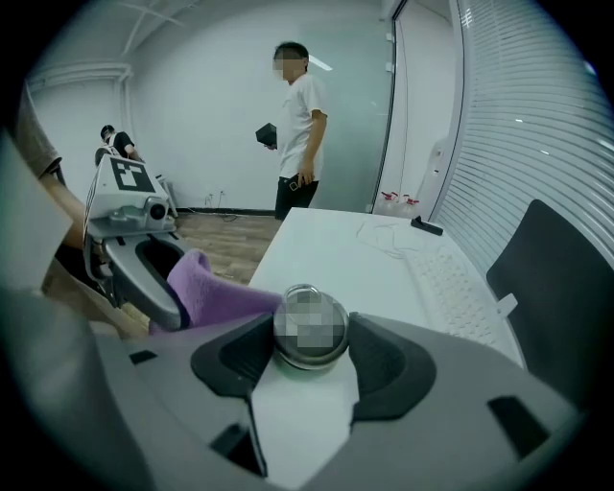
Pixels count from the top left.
The real-world distance between the can at (309, 329) and point (246, 178) is approximately 2105 millimetres.
Checking point (259, 161) against the cloth at (206, 289), the farther from the camera turns out to be point (259, 161).
The real-world distance between point (209, 209) and the cloth at (206, 289) is approximately 2695 millimetres.
The z-distance from the camera to the can at (309, 329) is 78 millimetres.
The depth at point (280, 270) is 299 millimetres.
The estimated distance from point (280, 270) to point (264, 289) is 53 millimetres.
A string stretched from point (207, 300) to point (264, 243) would measure 1699 millimetres.
Comparing point (264, 289) with point (246, 178), the nearer to the camera is point (264, 289).
